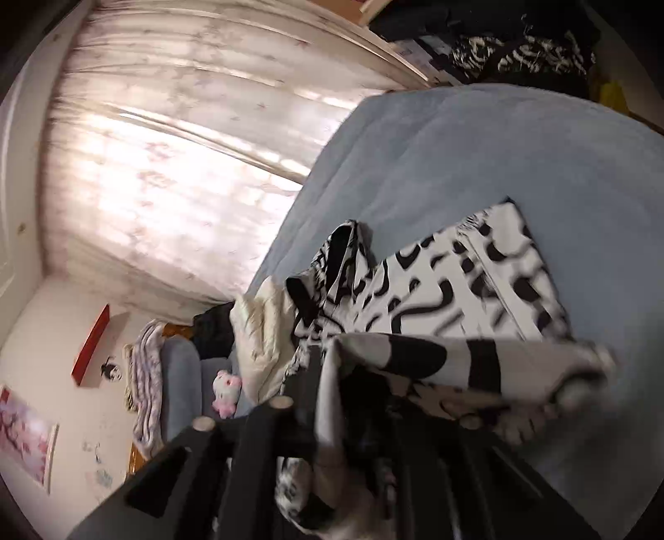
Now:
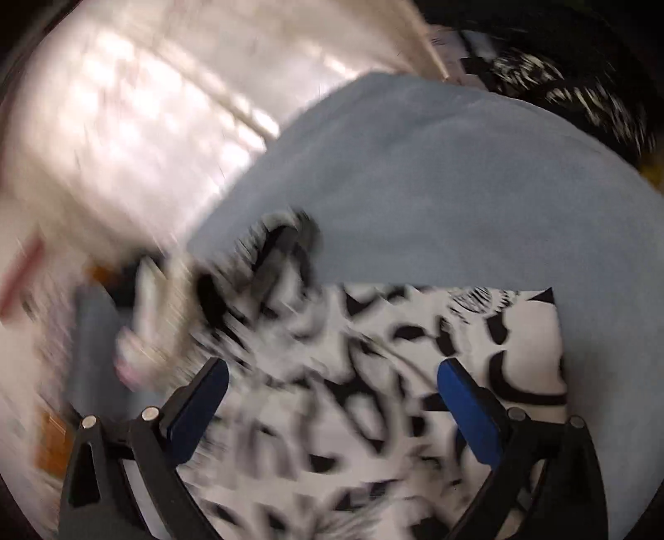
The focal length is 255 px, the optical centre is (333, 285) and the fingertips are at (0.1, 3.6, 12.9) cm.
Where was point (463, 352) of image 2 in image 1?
[471, 251]
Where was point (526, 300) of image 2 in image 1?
[495, 209]
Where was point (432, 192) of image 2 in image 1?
[432, 175]
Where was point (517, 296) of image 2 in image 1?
[490, 210]
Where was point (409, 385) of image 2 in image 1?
[449, 282]
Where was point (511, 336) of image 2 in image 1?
[493, 231]
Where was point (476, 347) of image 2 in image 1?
[477, 246]
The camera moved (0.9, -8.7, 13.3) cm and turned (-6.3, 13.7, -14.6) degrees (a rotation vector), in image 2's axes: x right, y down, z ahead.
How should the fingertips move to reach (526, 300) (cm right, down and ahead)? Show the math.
Match in image 1: (495, 209)
Lens distortion: too large to triangulate
Depth by eye ≈ 14.9 cm
Right of the camera ≈ 14.3 cm
Down from the camera ≈ 1.1 cm
Offset = (right, down, depth) - fingertips = (14.3, 1.1, 14.9) - (0.1, 3.6, 12.9) = (14.2, -2.5, 2.0) cm
Between the fingers? no
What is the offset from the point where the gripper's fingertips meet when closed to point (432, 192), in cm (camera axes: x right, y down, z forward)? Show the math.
Match in image 1: (432, 175)
Lens distortion: too large to triangulate
Depth by eye ≈ 27.2 cm
Right of the camera ≈ 11.8 cm
Down from the camera ≈ -11.0 cm
Offset = (right, down, depth) - fingertips = (11.8, -11.0, 27.2) - (0.1, 3.6, 12.9) = (11.7, -14.6, 14.3) cm
Between the fingers? no
